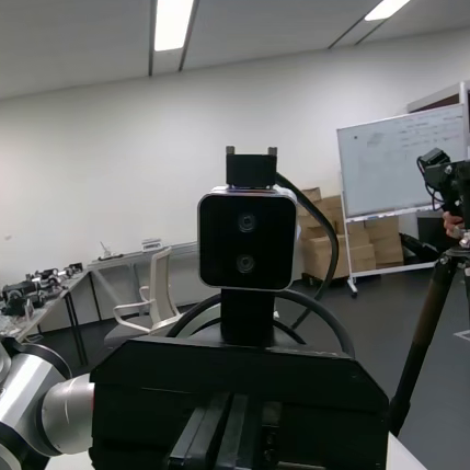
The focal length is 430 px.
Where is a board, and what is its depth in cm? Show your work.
Location: (374, 167)
Edges: (397, 116), (412, 206)
Size in the image = sqrt((412 - 397)^2 + (206 - 116)^2) = 91 px
Actual size ≈ 90.8 cm
Distance = focal length * actual size / size in the image = 430 * 90.8 / 91 = 429.1 cm
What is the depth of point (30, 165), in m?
4.547
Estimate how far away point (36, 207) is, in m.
4.613
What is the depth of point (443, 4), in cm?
413.6
